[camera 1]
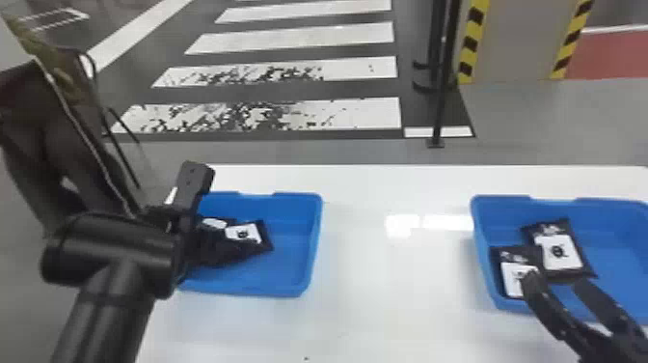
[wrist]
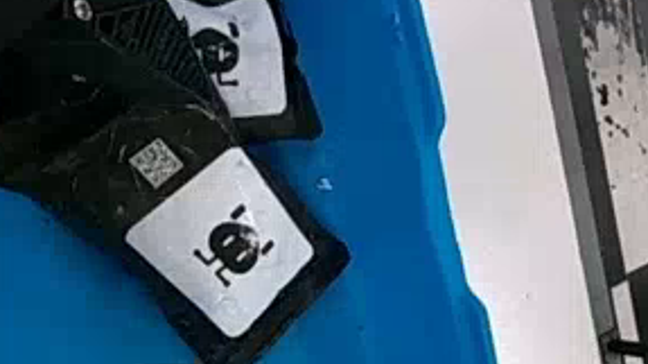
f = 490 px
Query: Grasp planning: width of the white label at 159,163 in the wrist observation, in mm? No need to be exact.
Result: 14 mm
